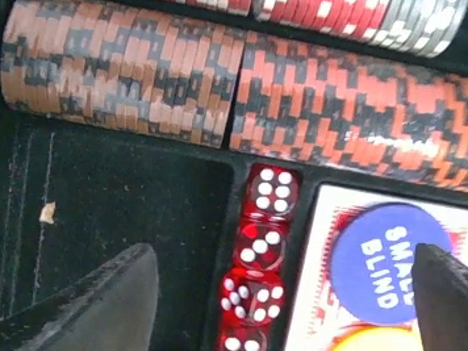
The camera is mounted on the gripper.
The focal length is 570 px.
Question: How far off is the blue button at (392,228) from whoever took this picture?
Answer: 21 centimeters

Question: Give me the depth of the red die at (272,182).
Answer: 20 centimeters

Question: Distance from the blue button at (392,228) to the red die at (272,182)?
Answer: 5 centimeters

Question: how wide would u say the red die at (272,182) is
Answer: 2 centimeters

